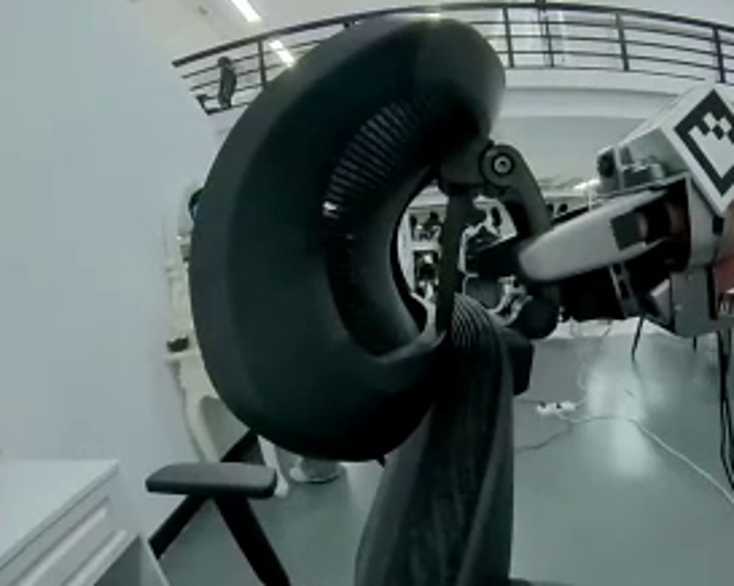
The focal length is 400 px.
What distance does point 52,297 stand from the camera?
3.926 ft

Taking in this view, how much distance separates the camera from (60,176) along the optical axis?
50.21 inches

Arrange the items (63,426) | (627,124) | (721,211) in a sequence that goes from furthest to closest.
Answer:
(627,124), (63,426), (721,211)

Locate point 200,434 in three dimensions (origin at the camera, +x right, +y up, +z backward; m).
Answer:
(-0.848, -0.678, -1.879)

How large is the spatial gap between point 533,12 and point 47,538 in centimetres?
582.8

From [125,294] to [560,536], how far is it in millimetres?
2048

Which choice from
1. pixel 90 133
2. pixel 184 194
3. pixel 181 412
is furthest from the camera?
pixel 184 194

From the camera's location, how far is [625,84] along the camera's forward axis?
3875mm

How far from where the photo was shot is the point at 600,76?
3917mm

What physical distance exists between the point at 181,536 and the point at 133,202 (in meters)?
1.540

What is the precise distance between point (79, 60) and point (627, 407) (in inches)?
134.33

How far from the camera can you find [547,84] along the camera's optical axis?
13.262 ft

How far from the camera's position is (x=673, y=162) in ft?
0.704

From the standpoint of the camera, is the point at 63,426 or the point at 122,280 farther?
the point at 122,280

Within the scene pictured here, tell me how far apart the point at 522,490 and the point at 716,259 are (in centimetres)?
177.7

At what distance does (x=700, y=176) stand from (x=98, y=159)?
1.883 metres

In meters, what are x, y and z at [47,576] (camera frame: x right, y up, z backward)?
(-0.536, -0.424, -0.464)

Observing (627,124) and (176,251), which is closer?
(176,251)

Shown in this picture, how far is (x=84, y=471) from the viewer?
2.209 feet

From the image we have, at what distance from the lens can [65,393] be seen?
3.883 feet

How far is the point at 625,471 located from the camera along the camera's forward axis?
1.612m

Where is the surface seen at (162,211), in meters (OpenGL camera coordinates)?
(-1.028, 0.439, -1.994)

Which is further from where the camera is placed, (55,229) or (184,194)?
(184,194)
